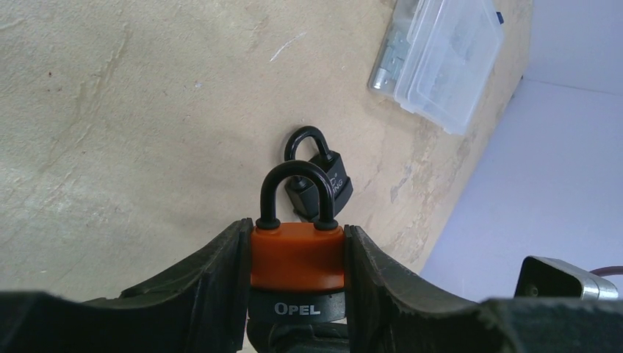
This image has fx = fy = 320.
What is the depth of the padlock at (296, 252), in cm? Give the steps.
Actual span ≈ 7.1 cm
Edge pixels: (296, 160), (296, 323)
Span in the image = 323 − 160 = 163 px
Depth = focal length × actual span ÷ span in the image = 320 × 7.1 ÷ 163 = 13.9 cm
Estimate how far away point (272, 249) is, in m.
0.13
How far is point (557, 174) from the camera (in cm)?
68.9
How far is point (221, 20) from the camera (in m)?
0.17
